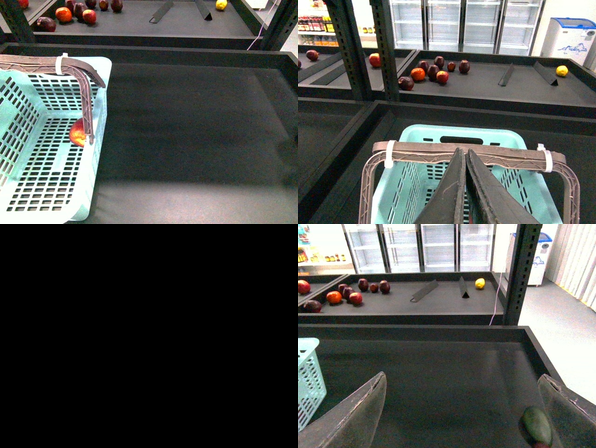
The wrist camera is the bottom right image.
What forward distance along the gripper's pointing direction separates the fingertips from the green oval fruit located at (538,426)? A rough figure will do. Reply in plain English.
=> The axial distance from the jaws to the green oval fruit located at (538,426) is 20 cm.
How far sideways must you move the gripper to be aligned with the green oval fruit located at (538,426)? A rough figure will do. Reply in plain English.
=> The left/right displacement of the green oval fruit located at (538,426) relative to the tool tip is 21 cm right.
